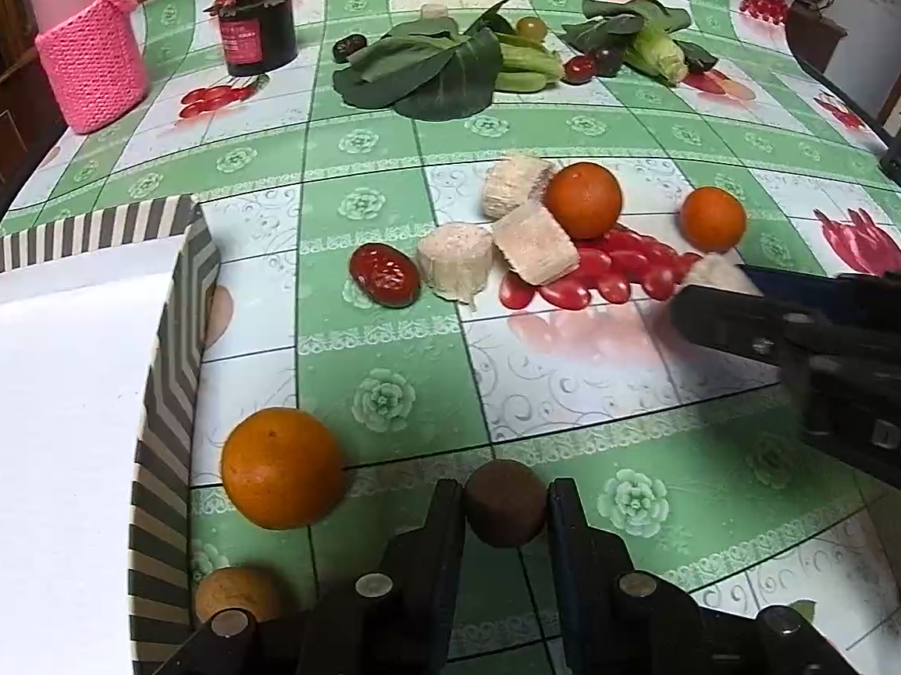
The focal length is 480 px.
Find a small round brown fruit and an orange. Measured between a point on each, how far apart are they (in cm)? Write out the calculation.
Small round brown fruit: at (503, 496), depth ≈ 11.3 cm
Orange: at (282, 475), depth ≈ 10.6 cm
Offset across the image ≈ 5.4 cm
Depth offset = 11.3 - 10.6 = 0.7 cm
Distance = sqrt(offset across the image^2 + depth offset^2) = sqrt(5.4^2 + 0.7^2) = 5.4 cm
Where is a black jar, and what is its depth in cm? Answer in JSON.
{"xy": [255, 17], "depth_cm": 23.1}
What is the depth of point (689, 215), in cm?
19.5
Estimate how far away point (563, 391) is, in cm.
15.8
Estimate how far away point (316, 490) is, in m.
0.113
